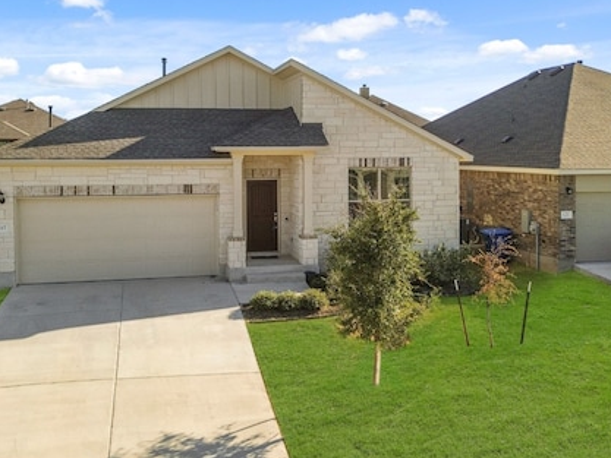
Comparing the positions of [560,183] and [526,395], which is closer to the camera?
[526,395]

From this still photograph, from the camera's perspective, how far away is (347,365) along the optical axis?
33.4 feet

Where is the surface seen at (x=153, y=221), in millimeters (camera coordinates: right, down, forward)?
(-3770, -182, 16313)

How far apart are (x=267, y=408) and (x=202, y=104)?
1198 cm

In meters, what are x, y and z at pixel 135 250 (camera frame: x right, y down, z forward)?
(-4.20, 0.54, 16.27)

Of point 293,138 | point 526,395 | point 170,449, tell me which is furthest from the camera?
point 293,138

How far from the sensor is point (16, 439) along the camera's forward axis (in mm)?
7659

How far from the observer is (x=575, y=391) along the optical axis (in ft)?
30.6

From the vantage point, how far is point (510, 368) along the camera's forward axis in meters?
10.1

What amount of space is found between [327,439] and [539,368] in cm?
405

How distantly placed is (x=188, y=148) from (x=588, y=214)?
10280mm

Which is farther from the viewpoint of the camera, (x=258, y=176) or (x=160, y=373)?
(x=258, y=176)

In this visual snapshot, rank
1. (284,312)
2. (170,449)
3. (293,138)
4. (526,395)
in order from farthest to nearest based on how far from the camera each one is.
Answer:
(293,138)
(284,312)
(526,395)
(170,449)

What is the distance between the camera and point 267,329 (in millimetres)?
12067

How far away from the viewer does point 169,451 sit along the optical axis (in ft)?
24.3

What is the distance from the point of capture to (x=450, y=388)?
9315 mm

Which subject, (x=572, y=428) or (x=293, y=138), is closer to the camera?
(x=572, y=428)

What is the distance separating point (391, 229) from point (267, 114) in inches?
427

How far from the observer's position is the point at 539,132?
764 inches

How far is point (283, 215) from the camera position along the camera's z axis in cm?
1799

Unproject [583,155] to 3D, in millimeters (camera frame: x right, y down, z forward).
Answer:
(7114, -1880, 17383)

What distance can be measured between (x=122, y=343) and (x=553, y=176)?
1144 cm

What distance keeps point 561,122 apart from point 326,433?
14.2 meters
